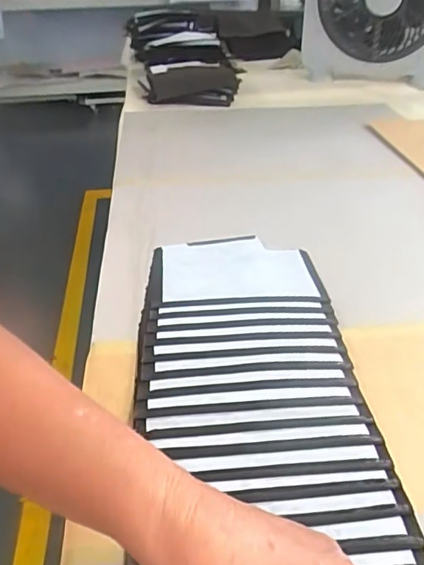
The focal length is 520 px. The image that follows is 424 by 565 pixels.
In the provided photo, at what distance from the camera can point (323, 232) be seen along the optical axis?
0.769m

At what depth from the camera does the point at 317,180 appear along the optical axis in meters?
0.741

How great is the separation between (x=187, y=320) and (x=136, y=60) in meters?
1.059

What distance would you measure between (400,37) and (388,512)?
988 mm

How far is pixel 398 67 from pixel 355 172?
1.569ft

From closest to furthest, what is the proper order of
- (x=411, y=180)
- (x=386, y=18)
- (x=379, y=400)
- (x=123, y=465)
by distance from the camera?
(x=123, y=465) < (x=379, y=400) < (x=411, y=180) < (x=386, y=18)

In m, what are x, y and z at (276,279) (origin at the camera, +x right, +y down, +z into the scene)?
(0.065, -0.003, 0.525)

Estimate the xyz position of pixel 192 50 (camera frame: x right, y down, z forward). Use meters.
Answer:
(-0.045, -0.523, 1.163)

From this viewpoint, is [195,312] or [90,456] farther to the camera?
[195,312]

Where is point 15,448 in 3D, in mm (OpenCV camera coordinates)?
(-84, 71, 225)

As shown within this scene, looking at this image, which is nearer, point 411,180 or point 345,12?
point 411,180

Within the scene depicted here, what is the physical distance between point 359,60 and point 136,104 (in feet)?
1.534

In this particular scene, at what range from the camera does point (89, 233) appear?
225.5 centimetres

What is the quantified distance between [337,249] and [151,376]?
0.418 meters

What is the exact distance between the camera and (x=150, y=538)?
20.5 cm

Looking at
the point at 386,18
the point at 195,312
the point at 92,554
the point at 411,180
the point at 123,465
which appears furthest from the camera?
the point at 386,18

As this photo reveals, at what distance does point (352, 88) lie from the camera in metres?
1.036

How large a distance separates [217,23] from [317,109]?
27.79 inches

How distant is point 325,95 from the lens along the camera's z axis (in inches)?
40.66

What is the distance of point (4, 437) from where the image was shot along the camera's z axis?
226 mm

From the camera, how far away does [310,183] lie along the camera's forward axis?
2.448 ft

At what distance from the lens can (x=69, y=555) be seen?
296 millimetres
